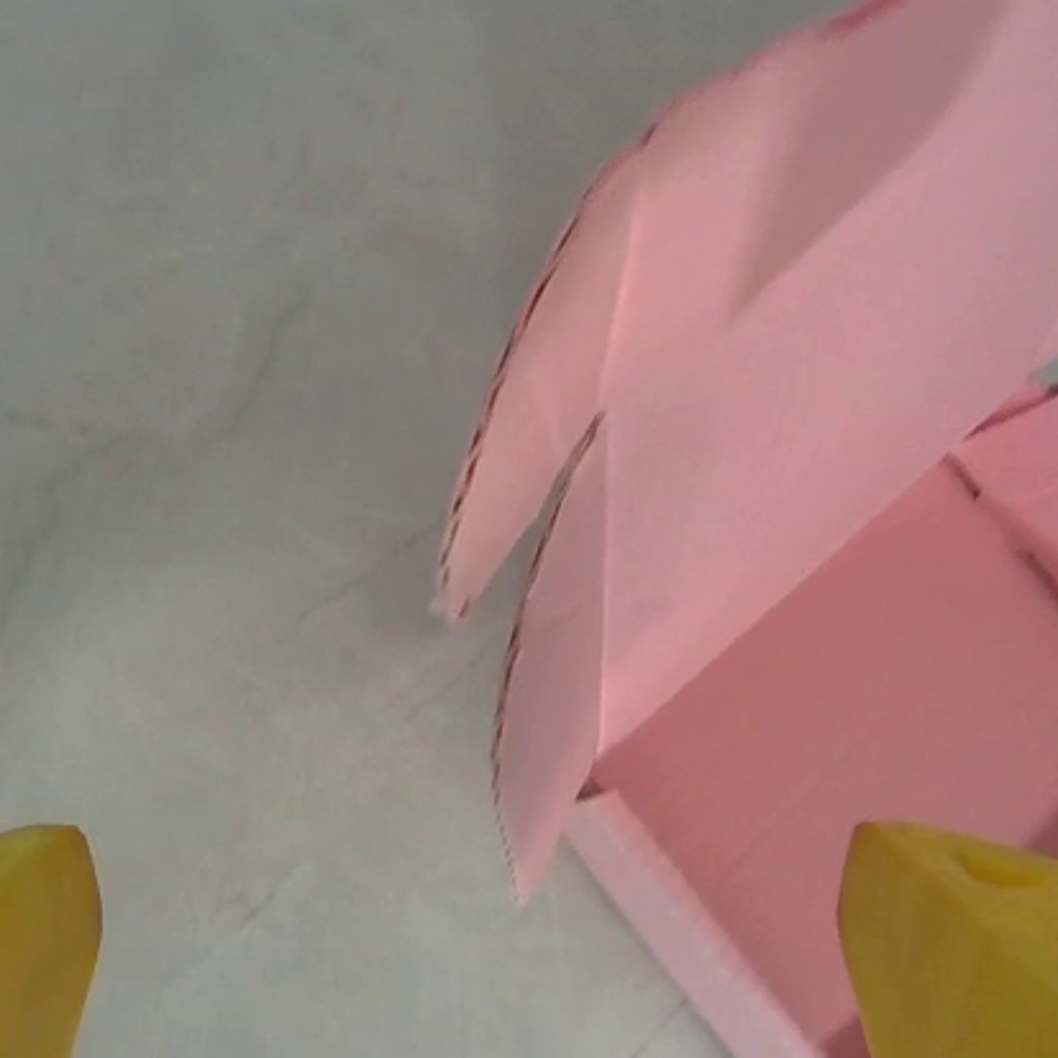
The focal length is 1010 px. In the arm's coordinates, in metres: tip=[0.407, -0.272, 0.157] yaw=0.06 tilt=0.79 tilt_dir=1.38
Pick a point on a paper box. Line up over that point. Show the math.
Paper box: pixel (885, 651)
Going straight down, the gripper lands at: (316, 843)
Gap right in the image ≈ 0.142 m
Gap up in the image ≈ 0.044 m
Image right, in the arm's axes = (cos(yaw), sin(yaw)) = (cos(0.06), sin(0.06)) = (0.998, 0.060)
Image up, in the arm's axes = (-sin(yaw), cos(yaw)) = (-0.060, 0.998)
Move = gap right · image right + gap up · image up = 0.142 · (0.998, 0.060) + 0.044 · (-0.060, 0.998) = (0.139, 0.052) m
Goal = tip + move = (0.407, -0.272) + (0.139, 0.052) = (0.546, -0.220) m
Length of the move = √(0.139² + 0.052²) = 0.148 m
Lined up before the move (within 0.02 m)? 0.148 ≥ 0.02, so no
